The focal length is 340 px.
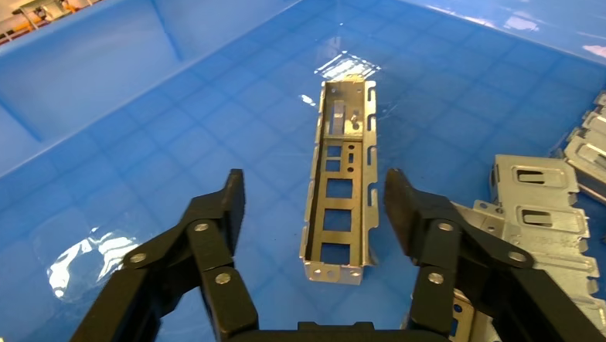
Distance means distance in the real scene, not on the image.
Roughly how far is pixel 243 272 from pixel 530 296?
0.421 ft

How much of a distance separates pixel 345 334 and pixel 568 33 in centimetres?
28.5

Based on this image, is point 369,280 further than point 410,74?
No

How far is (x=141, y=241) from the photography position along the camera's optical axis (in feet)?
0.640

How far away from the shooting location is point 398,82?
25.2cm

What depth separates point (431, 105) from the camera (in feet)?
0.769

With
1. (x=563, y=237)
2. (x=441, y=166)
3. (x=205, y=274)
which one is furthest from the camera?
(x=441, y=166)

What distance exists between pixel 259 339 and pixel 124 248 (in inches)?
6.18

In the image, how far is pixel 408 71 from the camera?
259 millimetres

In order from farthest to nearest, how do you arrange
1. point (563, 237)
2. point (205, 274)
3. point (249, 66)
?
point (249, 66)
point (563, 237)
point (205, 274)

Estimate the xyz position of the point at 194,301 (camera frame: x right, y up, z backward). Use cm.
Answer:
(-5.5, -6.7, -16.9)

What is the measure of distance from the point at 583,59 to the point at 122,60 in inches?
13.49

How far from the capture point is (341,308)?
160 millimetres

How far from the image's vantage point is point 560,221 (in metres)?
0.152

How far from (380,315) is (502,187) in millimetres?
87

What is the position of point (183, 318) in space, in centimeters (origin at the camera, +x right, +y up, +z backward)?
(-6.0, -7.4, -16.5)

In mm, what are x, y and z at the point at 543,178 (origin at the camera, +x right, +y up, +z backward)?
(119, -4, -169)

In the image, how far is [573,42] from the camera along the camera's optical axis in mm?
245

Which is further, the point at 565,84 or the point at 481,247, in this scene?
the point at 565,84

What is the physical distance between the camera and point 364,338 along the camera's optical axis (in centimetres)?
7.0

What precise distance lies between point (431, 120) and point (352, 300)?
13.2 centimetres

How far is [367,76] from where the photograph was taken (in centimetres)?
26.2
